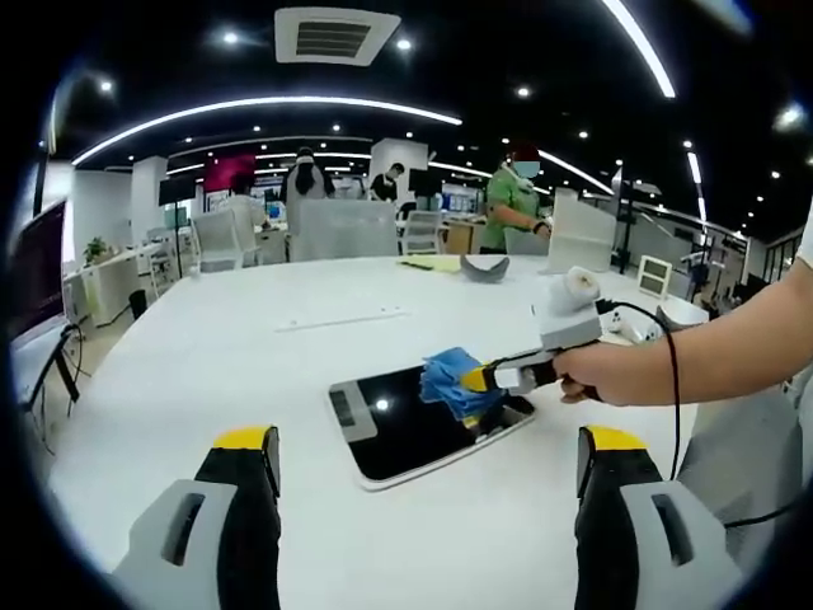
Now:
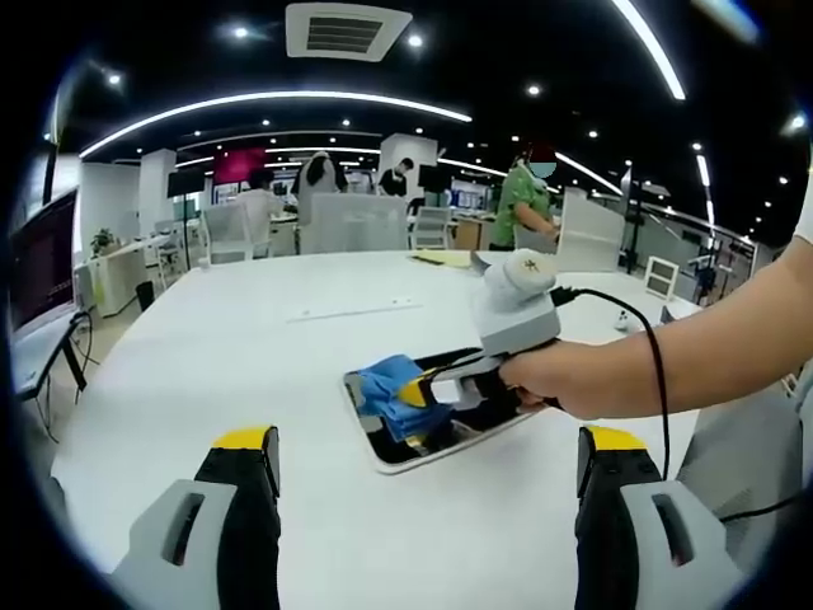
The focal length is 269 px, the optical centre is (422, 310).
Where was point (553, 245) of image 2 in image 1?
[545, 248]
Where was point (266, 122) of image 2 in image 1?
[256, 128]
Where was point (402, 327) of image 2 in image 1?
[392, 335]
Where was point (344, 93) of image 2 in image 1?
[334, 98]
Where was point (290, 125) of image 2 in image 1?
[280, 131]
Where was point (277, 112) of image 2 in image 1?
[268, 118]
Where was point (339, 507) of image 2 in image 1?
[331, 521]
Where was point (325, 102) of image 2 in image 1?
[315, 107]
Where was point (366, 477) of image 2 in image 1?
[357, 490]
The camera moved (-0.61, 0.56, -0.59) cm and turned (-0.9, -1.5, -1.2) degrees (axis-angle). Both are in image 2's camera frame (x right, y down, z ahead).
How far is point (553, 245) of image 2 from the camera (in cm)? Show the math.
Match in image 1: (545, 248)
Lens distortion: too large to triangulate
Depth ≈ 158.3 cm
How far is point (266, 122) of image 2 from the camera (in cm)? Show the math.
Match in image 1: (256, 128)
Lens distortion: too large to triangulate
Depth ≈ 364.7 cm
